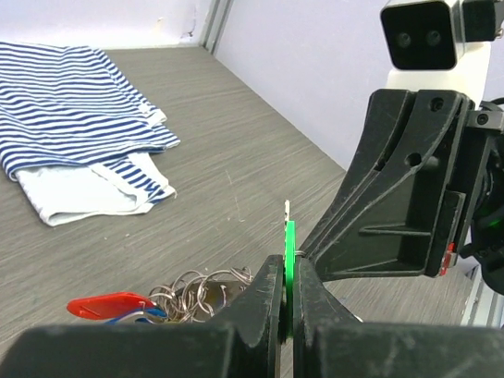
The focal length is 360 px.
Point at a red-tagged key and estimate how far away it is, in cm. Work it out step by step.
Pixel: (112, 305)
Edge pixels: (108, 294), (112, 317)
Apparent size = √((112 − 108)² + (317 − 294)²) = 23 px
Real size ≈ 2.2 cm
Distance from the camera = focal length × real size ÷ apparent size = 360 × 2.2 ÷ 23 = 34.4 cm
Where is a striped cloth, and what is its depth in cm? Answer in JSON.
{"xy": [69, 113], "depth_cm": 44.4}
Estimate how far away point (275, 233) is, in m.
0.487
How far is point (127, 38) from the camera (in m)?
0.630
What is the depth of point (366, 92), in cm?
64.8
